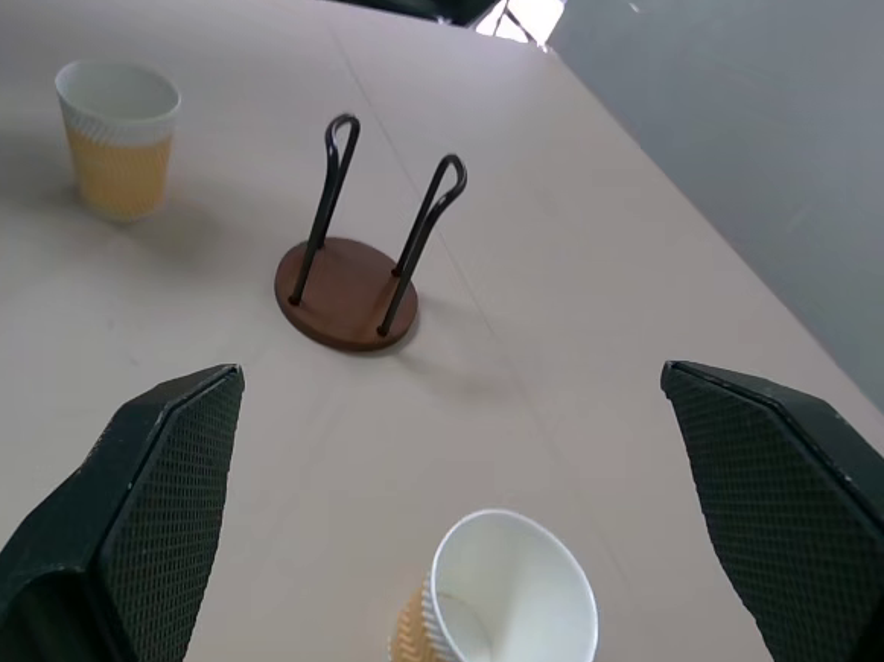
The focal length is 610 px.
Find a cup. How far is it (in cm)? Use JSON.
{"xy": [128, 122], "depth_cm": 35.6}
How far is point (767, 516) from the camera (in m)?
0.076
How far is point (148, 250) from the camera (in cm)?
40.2
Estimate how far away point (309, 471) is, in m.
0.337
